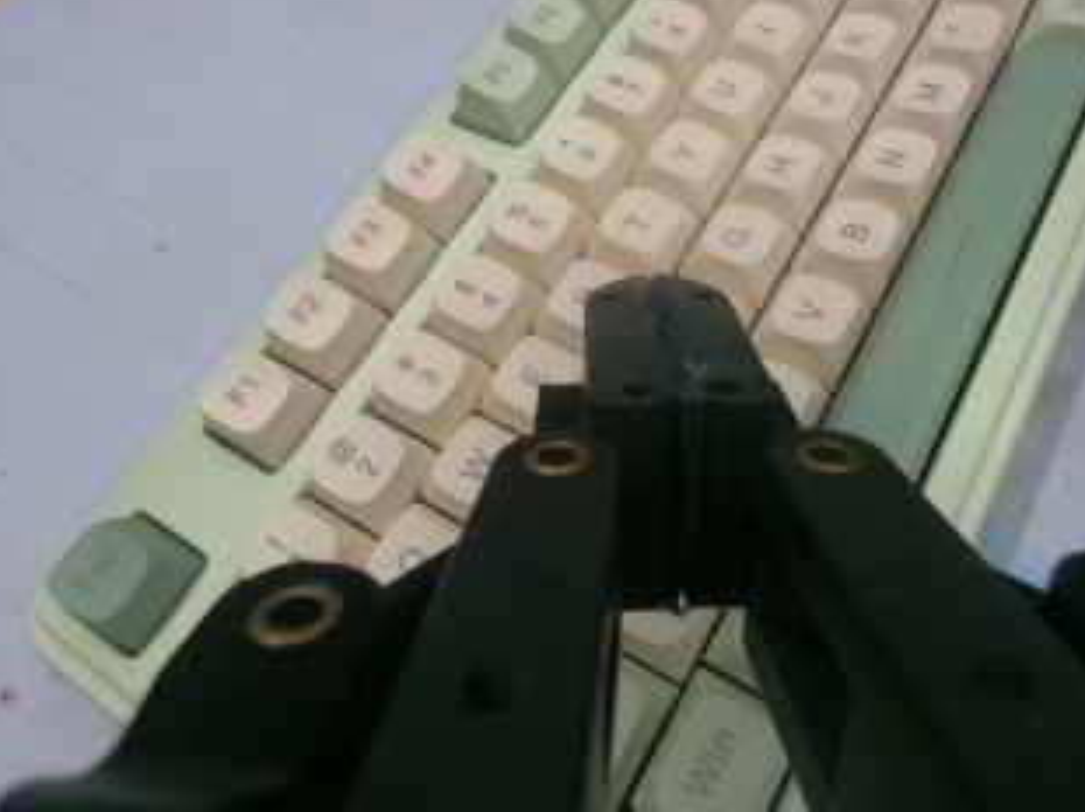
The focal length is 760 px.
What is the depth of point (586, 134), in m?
0.157
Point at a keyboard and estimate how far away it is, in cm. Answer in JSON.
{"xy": [838, 141], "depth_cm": 15.2}
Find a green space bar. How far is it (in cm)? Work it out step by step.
Location: (901, 390)
Edge pixels: (926, 225), (1014, 269)
Apparent size = √((1014 - 926)² + (269 - 225)²) = 98 px
Physical size ≈ 1.7 cm
Distance from the camera = focal length · physical size / apparent size = 760 · 1.7 / 98 = 13.2 cm
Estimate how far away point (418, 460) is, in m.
0.134
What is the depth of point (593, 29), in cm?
17.2
